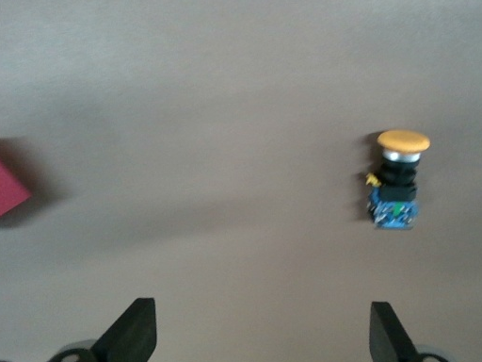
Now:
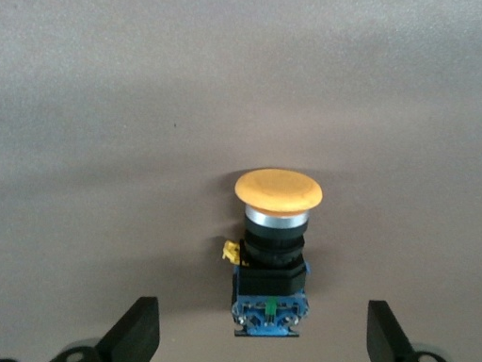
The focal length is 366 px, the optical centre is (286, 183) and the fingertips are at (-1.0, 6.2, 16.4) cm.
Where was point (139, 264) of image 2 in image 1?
[308, 192]
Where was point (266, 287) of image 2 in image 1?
[395, 198]
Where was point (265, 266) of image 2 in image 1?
[394, 185]
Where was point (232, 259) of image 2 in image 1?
[374, 183]
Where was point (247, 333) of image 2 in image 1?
[381, 226]
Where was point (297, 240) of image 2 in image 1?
[413, 170]
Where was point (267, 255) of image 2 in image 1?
[395, 178]
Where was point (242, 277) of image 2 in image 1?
[380, 192]
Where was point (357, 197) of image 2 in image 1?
[451, 144]
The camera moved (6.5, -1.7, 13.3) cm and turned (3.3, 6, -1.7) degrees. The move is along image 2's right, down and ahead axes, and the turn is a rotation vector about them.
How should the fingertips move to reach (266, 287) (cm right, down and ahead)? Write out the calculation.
Same point in image 1: (395, 198)
Lens distortion: small
Without the rotation = (395, 198) rotated by (-3.3, -6, 1.7) degrees = (354, 221)
Shift in x = 354 - 266 = 88 px
Pixels from centre = 354 - 286 = 68 px
Depth = (focal length × move right - pixels from centre × move ahead) / shift = (366 × 6.5 - 68 × 13.3) / 88 = (2379 - 904.4) / 88 = 1474.6 / 88 = 16.8 cm
Right of the camera = (x - centre x) × depth / focal length = (266 - 286) × 16.8 / 366 = -0.9 cm
Down from the camera = (y - centre y) × depth / focal length = (287 - 183) × 16.8 / 366 = 4.8 cm
From the fingertips = (right, down, depth) - fingertips = (-0.9, 4.8, 16.8) - (-1.0, 6.2, 16.4) = (0.1, -1.4, 0.4) cm
If I closed now, would that point be between the fingertips? maybe
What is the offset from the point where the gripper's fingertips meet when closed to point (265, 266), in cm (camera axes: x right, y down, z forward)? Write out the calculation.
Same point in image 1: (394, 185)
Lens distortion: small
Without the rotation = (394, 185) rotated by (-3.3, -6, 1.7) degrees = (353, 208)
Shift in x = 353 - 265 = 88 px
Pixels from centre = 353 - 286 = 67 px
Depth = (focal length × move right - pixels from centre × move ahead) / shift = (366 × 6.5 - 67 × 13.3) / 88 = (2379 - 891.1) / 88 = 1487.9 / 88 = 16.9 cm
Right of the camera = (x - centre x) × depth / focal length = (265 - 286) × 16.9 / 366 = -1.0 cm
Down from the camera = (y - centre y) × depth / focal length = (266 - 183) × 16.9 / 366 = 3.8 cm
From the fingertips = (right, down, depth) - fingertips = (-1.0, 3.8, 16.9) - (-1.0, 6.2, 16.4) = (0.0, -2.4, 0.5) cm
If I closed now, would that point be between the fingertips? no
